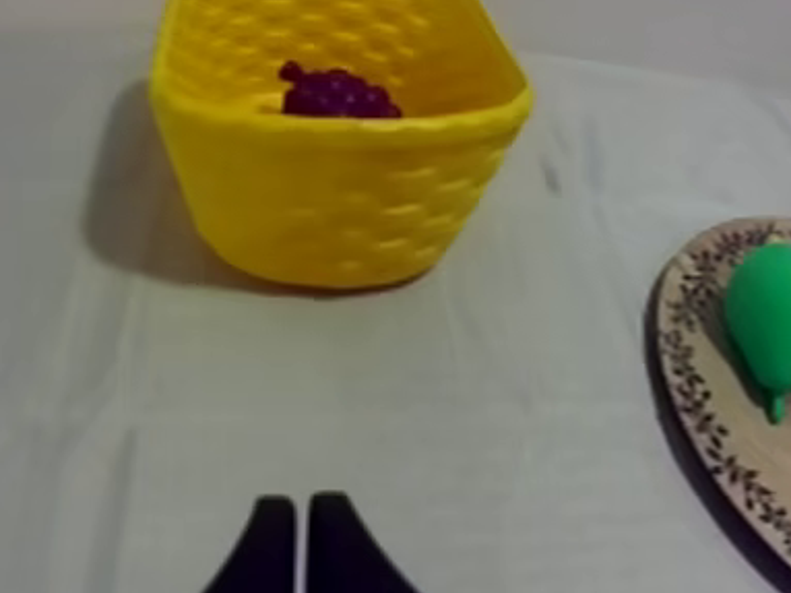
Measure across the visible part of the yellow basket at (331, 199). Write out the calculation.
Actual size ≈ 16.8 cm
Opposite edges: (162, 128), (517, 128)
Size in pixels = 517 − 162 = 355 px
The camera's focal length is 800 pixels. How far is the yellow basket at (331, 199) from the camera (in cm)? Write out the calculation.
Distance from the camera = focal length × actual size ÷ size in pixels = 800 × 16.8 ÷ 355 = 37.9 cm
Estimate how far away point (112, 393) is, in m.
0.38
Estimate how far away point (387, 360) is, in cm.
40.0
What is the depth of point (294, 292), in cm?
43.0
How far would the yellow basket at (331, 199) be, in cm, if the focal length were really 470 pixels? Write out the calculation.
Distance from the camera = focal length × actual size ÷ size in pixels = 470 × 16.8 ÷ 355 = 22.2 cm
